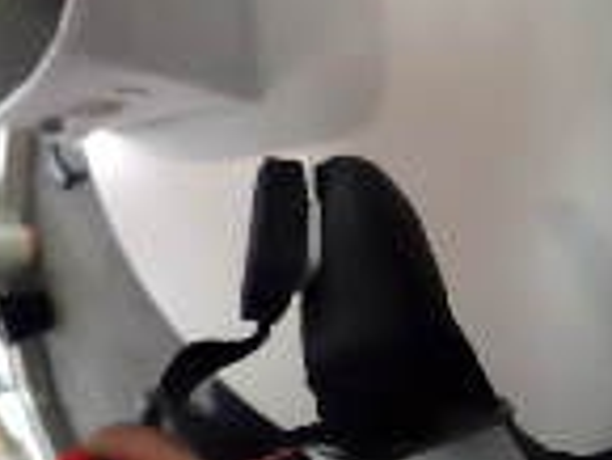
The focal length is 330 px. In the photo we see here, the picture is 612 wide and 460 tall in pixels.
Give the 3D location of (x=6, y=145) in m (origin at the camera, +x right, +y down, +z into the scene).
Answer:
(-1.719, -0.360, 1.336)

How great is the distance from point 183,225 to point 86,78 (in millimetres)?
164

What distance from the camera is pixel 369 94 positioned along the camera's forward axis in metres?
0.194

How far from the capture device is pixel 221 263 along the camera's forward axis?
0.258m

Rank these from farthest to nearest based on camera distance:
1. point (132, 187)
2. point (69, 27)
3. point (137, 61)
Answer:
point (132, 187) > point (137, 61) > point (69, 27)

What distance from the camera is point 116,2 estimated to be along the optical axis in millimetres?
101

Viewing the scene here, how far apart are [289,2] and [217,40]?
0.218 ft

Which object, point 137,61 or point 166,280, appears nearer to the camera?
point 137,61

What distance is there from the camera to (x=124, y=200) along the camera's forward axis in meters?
0.291

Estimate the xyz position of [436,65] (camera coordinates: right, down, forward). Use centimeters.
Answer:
(8.2, -8.6, 17.6)

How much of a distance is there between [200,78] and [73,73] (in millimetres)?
75

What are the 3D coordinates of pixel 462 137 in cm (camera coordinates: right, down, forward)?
(9.0, -4.5, 18.2)

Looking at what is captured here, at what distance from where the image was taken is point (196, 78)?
16.2 cm

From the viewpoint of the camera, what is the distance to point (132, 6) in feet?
0.361

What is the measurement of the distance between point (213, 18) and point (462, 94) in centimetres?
15.6

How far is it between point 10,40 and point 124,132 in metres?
0.154

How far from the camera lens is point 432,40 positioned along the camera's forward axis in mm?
173

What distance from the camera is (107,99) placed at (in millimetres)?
156

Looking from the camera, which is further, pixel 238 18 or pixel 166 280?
pixel 166 280

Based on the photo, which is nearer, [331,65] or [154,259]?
[331,65]

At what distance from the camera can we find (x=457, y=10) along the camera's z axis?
0.164 meters

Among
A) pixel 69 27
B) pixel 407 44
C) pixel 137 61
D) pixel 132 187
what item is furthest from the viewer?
pixel 132 187

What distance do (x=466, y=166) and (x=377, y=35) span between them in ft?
0.305
